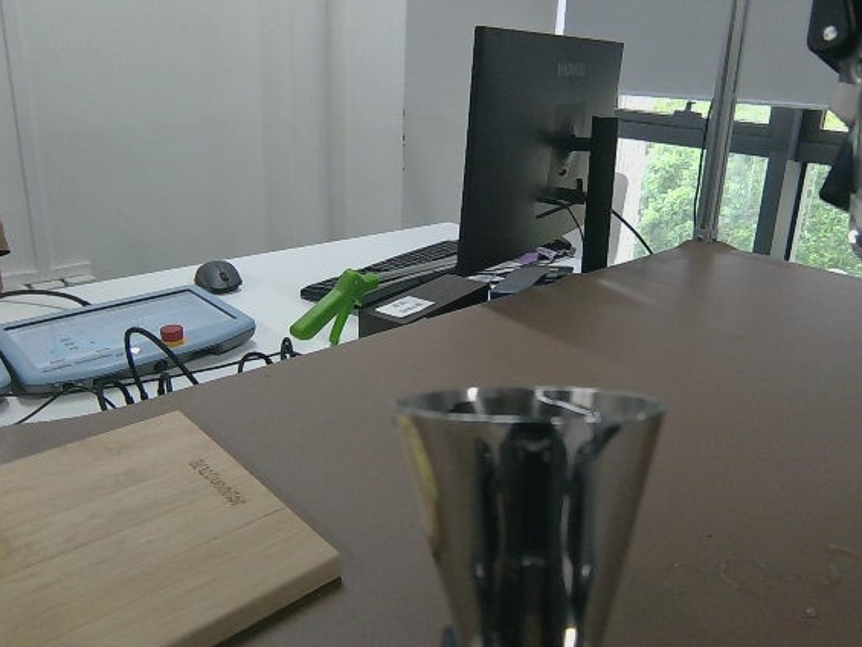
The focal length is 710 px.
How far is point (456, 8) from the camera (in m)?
2.396
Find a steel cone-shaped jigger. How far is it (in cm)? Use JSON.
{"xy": [530, 475], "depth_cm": 10.7}
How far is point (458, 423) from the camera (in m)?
0.106
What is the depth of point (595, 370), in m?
0.755
